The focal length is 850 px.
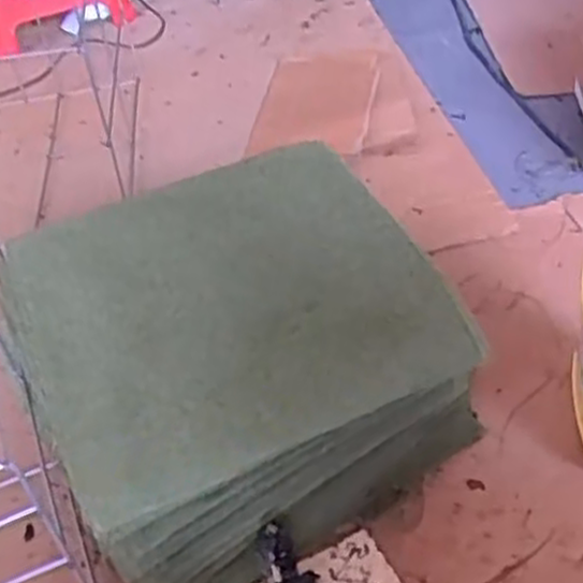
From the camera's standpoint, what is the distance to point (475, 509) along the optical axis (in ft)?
2.570

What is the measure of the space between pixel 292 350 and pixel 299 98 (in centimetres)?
73.7

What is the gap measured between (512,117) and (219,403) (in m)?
0.770

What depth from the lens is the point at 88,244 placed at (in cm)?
78.5

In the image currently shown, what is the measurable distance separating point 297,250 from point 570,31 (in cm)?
91.3

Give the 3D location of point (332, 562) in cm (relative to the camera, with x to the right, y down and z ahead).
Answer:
(3.6, 23.7, 75.6)

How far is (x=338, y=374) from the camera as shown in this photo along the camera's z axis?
2.193 ft

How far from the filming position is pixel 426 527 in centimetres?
78.0

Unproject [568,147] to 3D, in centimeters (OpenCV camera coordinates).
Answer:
(39.0, -20.2, 116.6)

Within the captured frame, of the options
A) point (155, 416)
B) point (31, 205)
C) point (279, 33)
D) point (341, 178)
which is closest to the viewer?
point (155, 416)

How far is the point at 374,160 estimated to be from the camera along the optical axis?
1.167m

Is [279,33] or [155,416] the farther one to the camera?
[279,33]

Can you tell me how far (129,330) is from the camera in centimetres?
70.8

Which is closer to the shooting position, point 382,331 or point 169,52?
point 382,331

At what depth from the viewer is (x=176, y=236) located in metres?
0.770

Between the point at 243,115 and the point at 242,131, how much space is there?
37 mm

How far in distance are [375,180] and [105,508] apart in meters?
0.649

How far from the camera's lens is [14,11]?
4.878 ft

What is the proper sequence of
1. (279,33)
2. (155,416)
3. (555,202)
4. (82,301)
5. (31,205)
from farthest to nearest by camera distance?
(279,33) → (31,205) → (555,202) → (82,301) → (155,416)

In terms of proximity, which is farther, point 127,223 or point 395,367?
point 127,223

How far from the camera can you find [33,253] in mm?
776

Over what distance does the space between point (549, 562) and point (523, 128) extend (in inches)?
26.58

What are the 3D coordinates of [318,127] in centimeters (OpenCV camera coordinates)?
(4.0, -24.7, 125.9)
